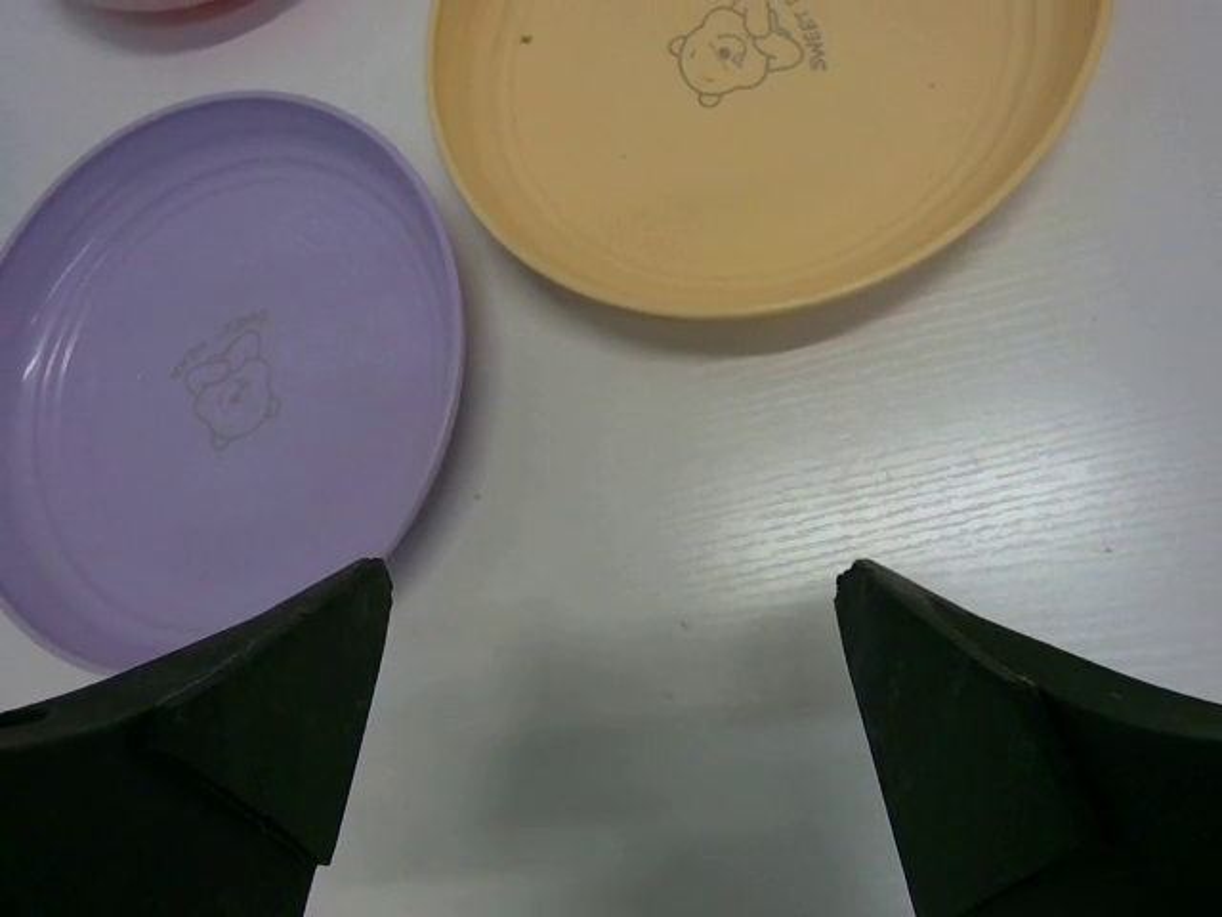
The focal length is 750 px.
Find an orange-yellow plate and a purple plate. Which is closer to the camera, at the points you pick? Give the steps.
Orange-yellow plate: at (680, 157), depth ≈ 23.9 cm
Purple plate: at (231, 300), depth ≈ 27.2 cm
Comparison: 23.9 < 27.2
Answer: orange-yellow plate
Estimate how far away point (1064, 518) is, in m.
0.198
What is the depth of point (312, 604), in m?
0.117
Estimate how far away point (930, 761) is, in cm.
10.6
